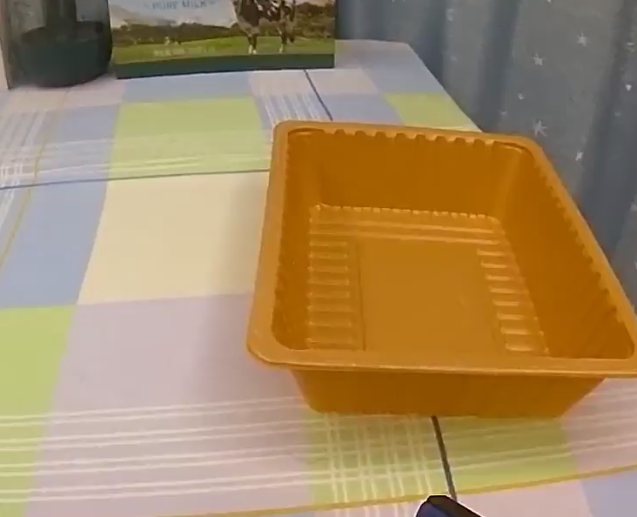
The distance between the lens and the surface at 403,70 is 0.835 meters.
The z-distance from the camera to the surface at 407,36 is 0.982 meters.
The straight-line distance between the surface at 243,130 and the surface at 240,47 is 0.188 meters.
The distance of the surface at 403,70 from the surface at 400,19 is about 0.185 meters.
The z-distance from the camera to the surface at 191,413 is 0.357 meters.
